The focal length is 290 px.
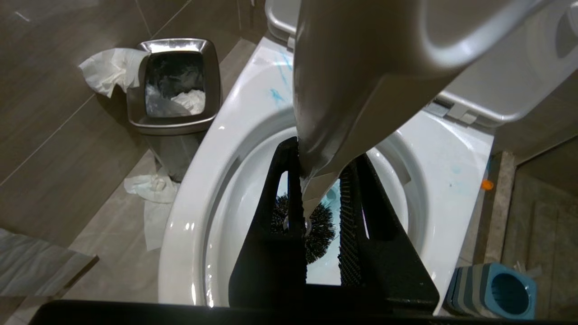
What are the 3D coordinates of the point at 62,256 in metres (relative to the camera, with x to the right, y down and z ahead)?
(-0.455, 0.191, 0.570)

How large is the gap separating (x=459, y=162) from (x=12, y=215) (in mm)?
798

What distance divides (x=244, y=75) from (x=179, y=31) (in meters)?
0.41

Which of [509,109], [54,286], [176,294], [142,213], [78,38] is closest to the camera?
[176,294]

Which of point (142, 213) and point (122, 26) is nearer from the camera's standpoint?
point (122, 26)

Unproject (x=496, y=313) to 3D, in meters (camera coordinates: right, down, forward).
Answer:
(0.421, 0.311, 0.580)

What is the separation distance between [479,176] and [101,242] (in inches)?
33.36

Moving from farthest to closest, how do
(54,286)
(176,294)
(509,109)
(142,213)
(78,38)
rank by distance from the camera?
1. (142,213)
2. (54,286)
3. (78,38)
4. (509,109)
5. (176,294)

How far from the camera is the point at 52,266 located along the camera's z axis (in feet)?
1.85

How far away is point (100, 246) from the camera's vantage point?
732 mm

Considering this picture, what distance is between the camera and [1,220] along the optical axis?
531 mm

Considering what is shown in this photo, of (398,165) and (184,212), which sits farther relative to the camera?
(398,165)

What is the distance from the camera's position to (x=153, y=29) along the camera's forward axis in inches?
25.98

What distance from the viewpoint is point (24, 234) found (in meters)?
0.58

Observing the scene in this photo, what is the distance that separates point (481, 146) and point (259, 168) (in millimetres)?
355

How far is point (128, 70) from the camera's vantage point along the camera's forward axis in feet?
1.86

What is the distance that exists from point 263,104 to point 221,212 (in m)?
0.17

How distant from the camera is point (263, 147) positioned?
1.597 feet

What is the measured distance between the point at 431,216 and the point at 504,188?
0.60 meters

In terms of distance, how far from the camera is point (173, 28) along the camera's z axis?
0.71m

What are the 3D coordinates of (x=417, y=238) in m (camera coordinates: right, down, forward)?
(0.180, 0.108, 0.405)

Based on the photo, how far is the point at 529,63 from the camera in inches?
13.94
